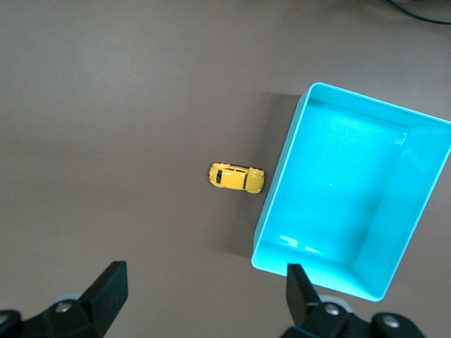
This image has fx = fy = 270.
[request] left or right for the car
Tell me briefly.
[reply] I'd say right.
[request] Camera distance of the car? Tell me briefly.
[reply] It's roughly 507 millimetres from the lens.
